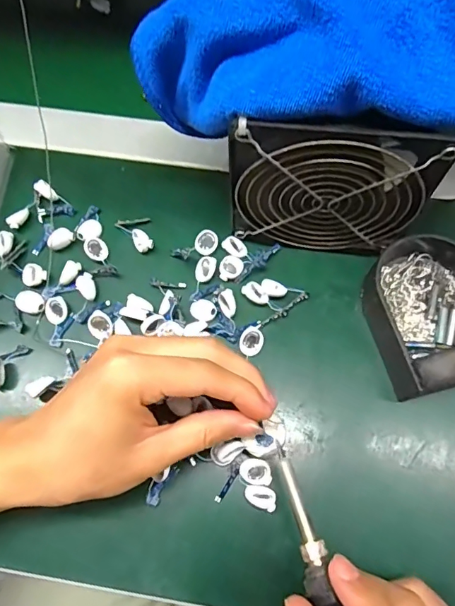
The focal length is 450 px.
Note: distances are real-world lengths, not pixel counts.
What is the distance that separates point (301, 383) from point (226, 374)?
0.087m

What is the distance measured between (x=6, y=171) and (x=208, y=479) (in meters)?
0.277

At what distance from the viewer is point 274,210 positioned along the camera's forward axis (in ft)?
0.954

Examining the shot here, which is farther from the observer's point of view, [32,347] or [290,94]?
[32,347]

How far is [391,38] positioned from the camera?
19.8 cm

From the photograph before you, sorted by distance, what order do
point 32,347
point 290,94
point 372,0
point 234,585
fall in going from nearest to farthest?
point 372,0, point 290,94, point 234,585, point 32,347

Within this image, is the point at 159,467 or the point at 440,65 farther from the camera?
the point at 159,467

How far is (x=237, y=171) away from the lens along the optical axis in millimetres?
260

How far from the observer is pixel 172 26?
0.768ft

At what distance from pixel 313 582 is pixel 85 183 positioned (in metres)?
0.309

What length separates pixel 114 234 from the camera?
0.339 metres

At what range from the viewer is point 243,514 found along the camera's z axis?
10.64 inches

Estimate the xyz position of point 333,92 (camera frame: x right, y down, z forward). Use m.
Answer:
(0.049, -0.097, 0.208)

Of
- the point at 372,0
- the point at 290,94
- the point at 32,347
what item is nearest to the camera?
the point at 372,0

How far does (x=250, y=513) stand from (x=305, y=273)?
16.5cm

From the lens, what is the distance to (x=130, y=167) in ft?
1.197

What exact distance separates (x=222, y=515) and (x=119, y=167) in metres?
0.269

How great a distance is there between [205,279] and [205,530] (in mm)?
162

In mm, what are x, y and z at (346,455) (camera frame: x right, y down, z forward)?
(76, 97, 285)

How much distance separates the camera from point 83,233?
331 mm

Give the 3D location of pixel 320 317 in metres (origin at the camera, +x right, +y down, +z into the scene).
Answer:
(0.065, 0.010, 0.316)

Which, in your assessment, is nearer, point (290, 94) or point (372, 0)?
point (372, 0)

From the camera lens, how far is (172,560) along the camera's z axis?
0.268 m
